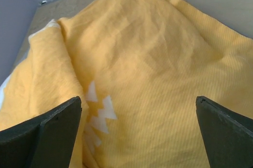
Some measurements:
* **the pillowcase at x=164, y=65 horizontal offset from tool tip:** right: 0.026 m
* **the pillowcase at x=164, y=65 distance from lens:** 0.219 m
